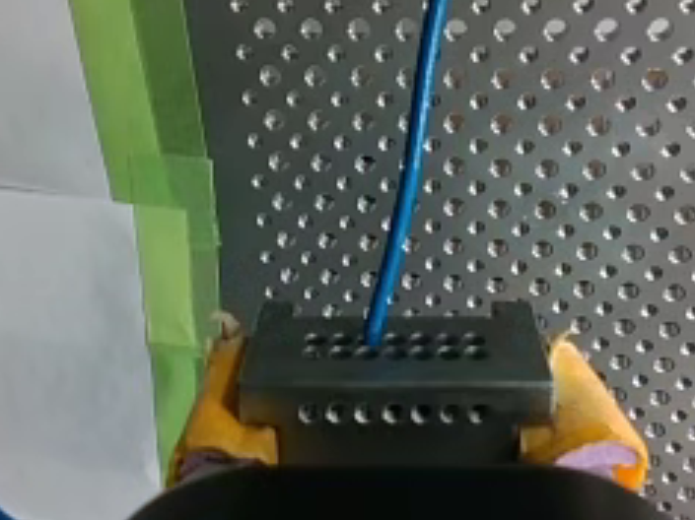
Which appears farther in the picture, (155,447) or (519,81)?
(155,447)

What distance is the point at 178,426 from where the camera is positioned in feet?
1.625

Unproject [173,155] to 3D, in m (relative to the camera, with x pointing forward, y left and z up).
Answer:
(0.412, 0.080, 0.048)

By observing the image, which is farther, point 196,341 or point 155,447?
point 155,447

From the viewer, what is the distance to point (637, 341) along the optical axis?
0.419 m

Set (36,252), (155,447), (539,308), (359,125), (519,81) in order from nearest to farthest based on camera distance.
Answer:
(519,81) → (359,125) → (539,308) → (36,252) → (155,447)

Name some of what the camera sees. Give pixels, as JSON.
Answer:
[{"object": "dark grey rectangular connector block", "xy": [394, 361]}, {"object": "thin blue cable", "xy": [421, 113]}]

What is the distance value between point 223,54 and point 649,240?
0.669ft

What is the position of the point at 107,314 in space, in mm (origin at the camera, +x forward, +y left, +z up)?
(468, 124, -28)

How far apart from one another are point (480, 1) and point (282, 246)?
0.147 m

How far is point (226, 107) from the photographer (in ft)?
1.298

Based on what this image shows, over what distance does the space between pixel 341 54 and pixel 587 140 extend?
0.110 m

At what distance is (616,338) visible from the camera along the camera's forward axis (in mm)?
420

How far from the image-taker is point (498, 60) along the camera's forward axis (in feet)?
1.194

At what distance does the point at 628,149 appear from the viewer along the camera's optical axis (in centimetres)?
37.6

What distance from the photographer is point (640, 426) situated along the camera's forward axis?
0.442m

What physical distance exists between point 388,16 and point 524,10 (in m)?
0.055

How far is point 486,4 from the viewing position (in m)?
0.358
